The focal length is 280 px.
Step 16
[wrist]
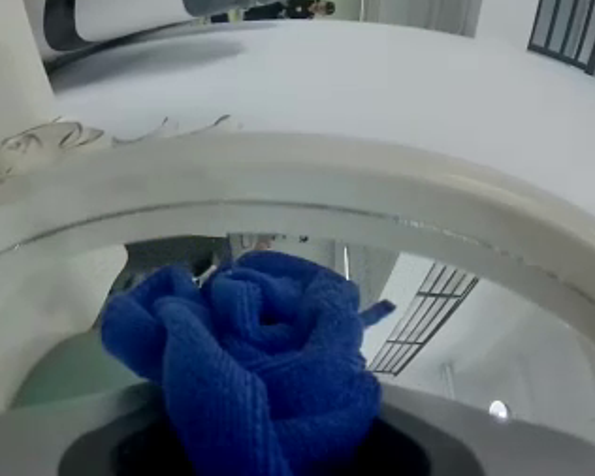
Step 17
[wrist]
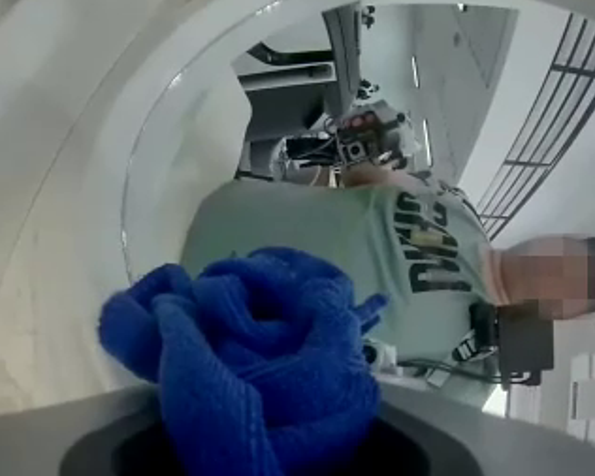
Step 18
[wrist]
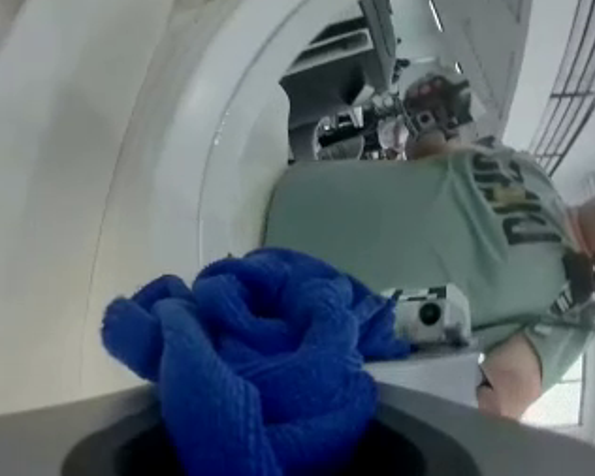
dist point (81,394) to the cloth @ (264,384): 201 mm.
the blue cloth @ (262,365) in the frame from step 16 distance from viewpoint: 76 mm.
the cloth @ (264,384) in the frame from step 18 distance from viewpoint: 68 mm.
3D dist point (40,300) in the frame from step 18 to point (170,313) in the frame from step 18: 155 mm.
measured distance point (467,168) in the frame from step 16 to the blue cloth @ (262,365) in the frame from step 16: 190 mm.
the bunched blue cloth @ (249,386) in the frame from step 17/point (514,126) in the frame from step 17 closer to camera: The bunched blue cloth @ (249,386) in the frame from step 17.
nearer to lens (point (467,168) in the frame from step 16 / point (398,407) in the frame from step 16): Point (398,407) in the frame from step 16.
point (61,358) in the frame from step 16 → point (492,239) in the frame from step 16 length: 694 mm.
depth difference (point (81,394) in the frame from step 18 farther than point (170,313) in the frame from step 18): 88 mm.
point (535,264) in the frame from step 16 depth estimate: 162 mm.
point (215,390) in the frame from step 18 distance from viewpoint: 61 mm.
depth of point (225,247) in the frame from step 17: 563 mm.
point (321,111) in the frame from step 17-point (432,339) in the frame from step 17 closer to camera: Point (432,339) in the frame from step 17.
